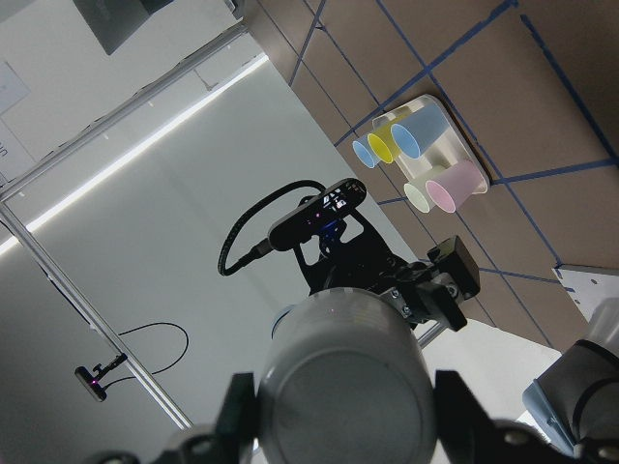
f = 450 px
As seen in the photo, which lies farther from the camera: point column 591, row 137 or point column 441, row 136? point column 441, row 136
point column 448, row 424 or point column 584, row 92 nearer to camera point column 448, row 424
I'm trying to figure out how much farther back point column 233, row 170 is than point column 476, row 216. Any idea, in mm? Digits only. 1540
